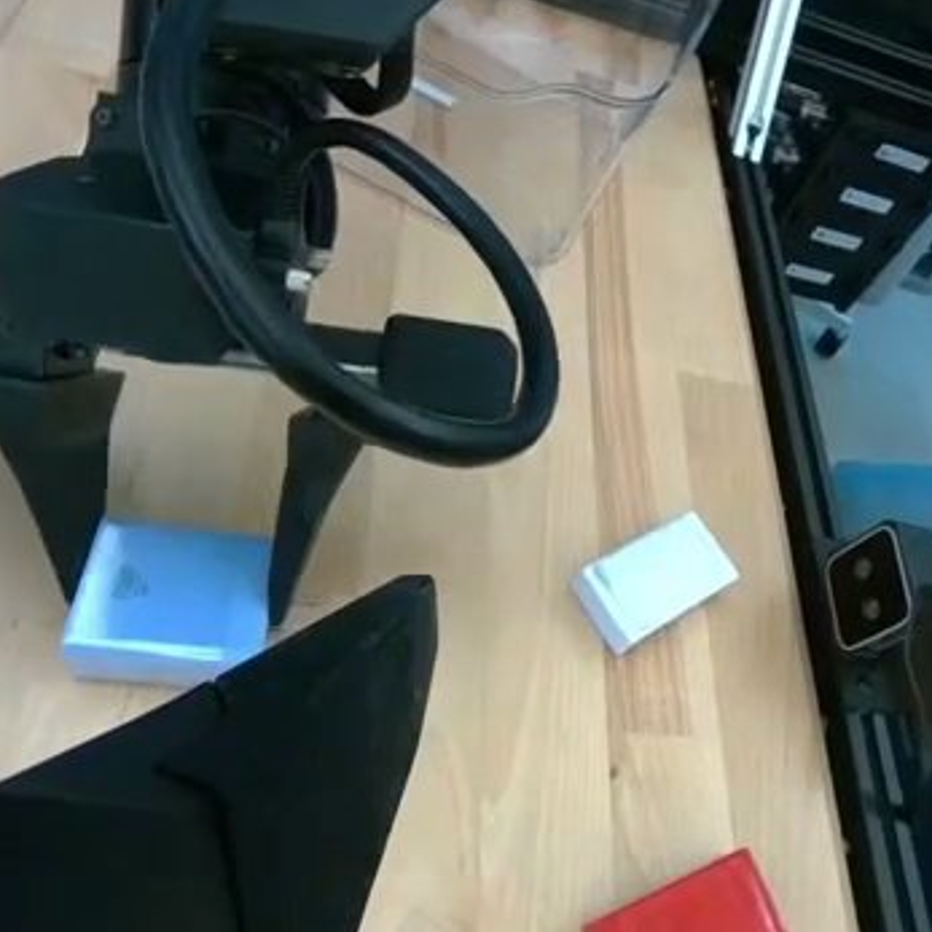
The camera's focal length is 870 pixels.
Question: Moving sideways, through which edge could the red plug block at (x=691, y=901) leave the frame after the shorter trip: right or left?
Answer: Right

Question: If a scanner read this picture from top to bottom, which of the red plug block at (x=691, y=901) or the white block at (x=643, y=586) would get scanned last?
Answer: The red plug block

